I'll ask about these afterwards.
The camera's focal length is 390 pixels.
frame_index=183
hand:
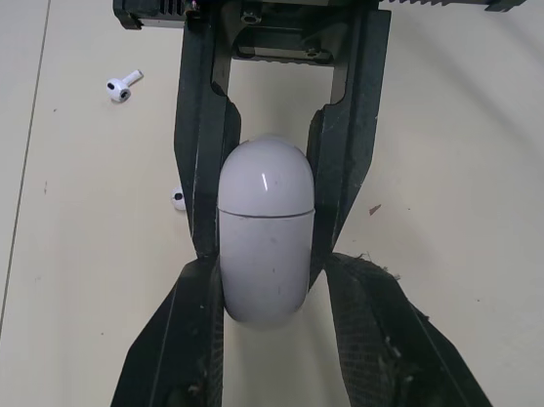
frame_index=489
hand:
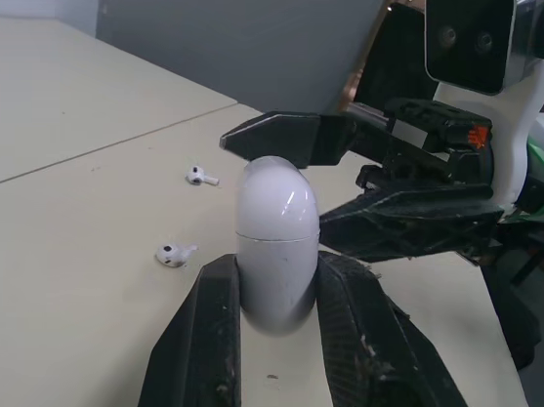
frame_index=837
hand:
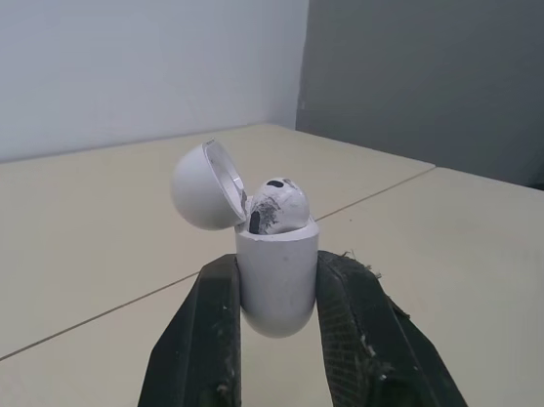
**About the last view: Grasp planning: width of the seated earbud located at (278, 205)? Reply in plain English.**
Close to 1.3 centimeters.

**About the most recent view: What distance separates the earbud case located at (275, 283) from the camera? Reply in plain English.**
About 8.4 centimeters.

